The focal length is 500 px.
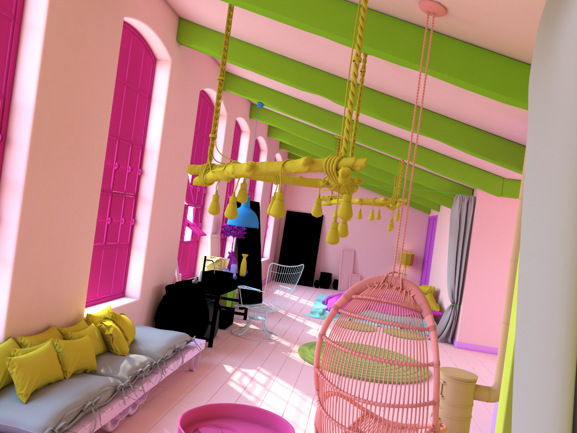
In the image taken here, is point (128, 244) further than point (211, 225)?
No

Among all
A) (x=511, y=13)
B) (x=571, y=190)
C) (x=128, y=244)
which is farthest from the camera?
(x=128, y=244)

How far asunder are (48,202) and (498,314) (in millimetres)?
7790

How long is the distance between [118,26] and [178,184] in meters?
2.44

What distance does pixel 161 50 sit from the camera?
5.83m

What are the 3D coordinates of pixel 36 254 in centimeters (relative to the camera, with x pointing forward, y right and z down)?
(393, -198, 25)

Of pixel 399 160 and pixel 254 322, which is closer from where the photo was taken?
pixel 254 322

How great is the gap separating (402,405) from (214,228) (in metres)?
6.17

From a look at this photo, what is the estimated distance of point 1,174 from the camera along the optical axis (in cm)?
371

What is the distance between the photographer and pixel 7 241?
370 cm

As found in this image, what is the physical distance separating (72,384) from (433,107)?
4.35 metres

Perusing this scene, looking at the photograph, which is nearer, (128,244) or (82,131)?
(82,131)

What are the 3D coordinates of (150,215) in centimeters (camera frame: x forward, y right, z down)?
(599, -165, -8)

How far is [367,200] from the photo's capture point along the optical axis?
8.80m

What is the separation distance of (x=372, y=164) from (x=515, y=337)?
331 inches

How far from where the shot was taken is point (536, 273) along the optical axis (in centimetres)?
141

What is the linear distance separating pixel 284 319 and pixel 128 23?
606cm

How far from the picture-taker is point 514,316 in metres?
2.67

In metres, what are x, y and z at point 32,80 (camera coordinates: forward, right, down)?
(3.69, -1.89, -1.04)

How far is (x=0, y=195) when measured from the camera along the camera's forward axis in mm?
3710

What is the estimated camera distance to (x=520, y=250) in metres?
1.45

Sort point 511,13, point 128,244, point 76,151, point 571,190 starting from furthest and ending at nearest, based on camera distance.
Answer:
point 128,244
point 76,151
point 511,13
point 571,190

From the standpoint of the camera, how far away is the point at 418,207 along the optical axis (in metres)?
15.0
